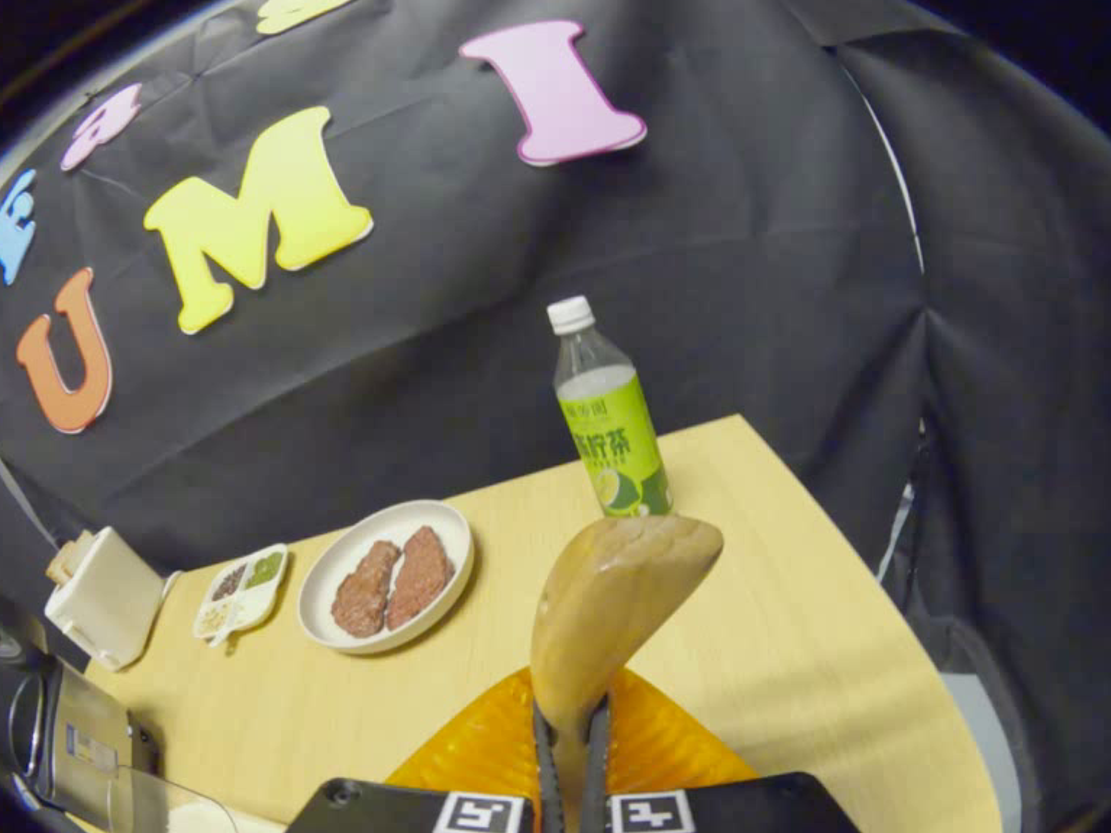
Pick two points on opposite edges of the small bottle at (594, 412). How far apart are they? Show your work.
Physical span ≈ 5.9 cm
Edges: (566, 421), (644, 398)
Apparent span = √((644 − 566)² + (421 − 398)²) = 81 px
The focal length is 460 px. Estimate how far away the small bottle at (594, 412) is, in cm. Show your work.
Depth = focal length × physical span / apparent span = 460 × 5.9 / 81 = 33.5 cm
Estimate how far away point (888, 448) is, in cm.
65.8
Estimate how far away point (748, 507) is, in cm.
37.4
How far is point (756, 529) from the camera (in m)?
0.35
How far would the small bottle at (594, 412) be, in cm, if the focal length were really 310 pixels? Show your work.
Depth = focal length × physical span / apparent span = 310 × 5.9 / 81 = 22.6 cm
